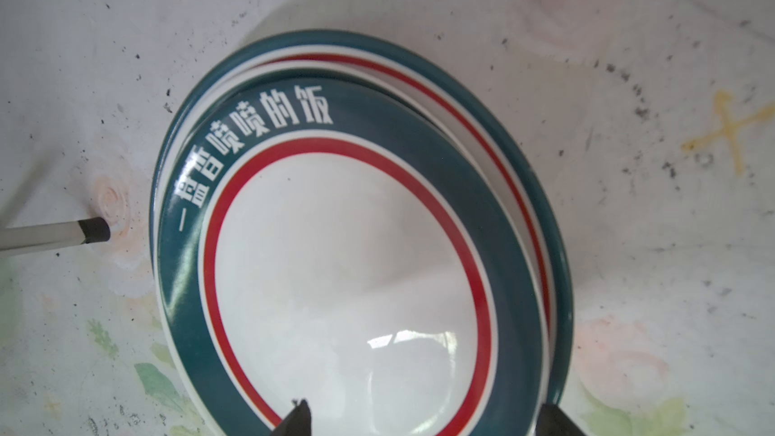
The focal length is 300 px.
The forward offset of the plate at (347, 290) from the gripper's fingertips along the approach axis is 0.055 m.
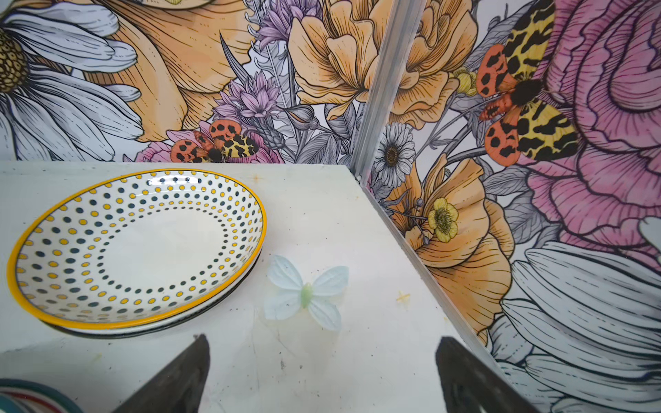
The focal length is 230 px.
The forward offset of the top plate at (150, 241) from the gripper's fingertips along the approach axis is 0.155 m.
